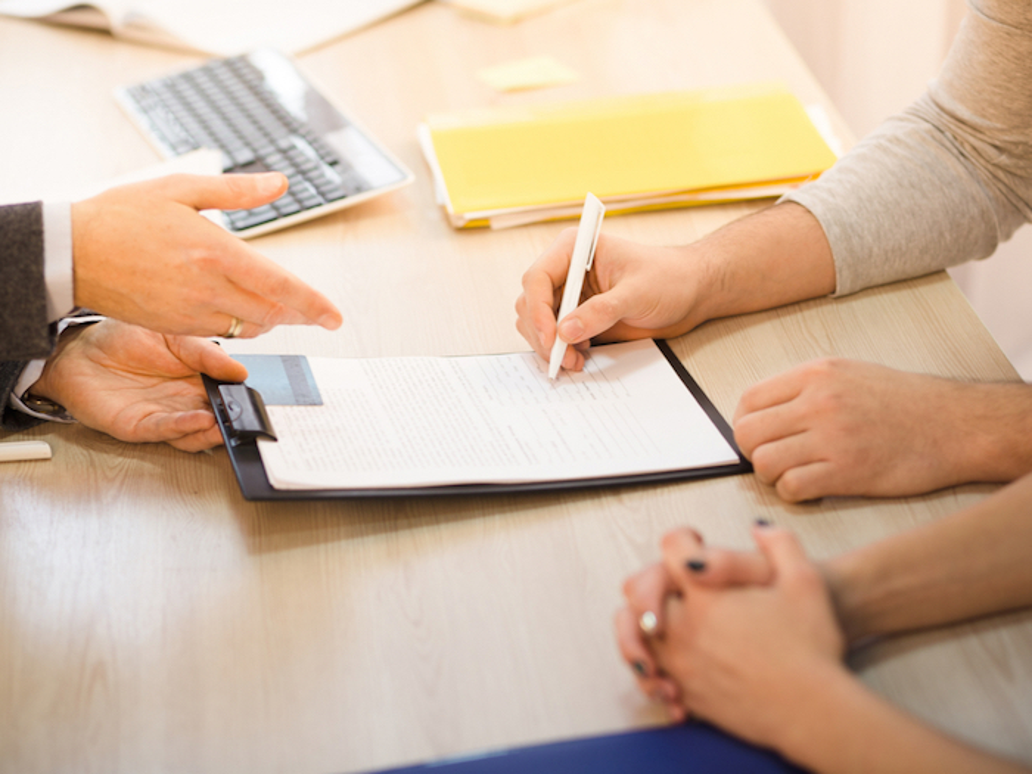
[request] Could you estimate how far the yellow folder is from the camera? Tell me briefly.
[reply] 106.2 centimeters from the camera.
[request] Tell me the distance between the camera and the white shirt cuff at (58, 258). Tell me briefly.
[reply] 76.8 centimeters from the camera.
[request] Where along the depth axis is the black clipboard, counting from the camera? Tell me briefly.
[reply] About 74.0 centimeters.
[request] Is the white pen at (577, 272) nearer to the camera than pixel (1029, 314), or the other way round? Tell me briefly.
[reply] The white pen at (577, 272) is closer to the camera.
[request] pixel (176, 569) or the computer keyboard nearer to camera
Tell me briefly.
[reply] Pixel (176, 569), I think.
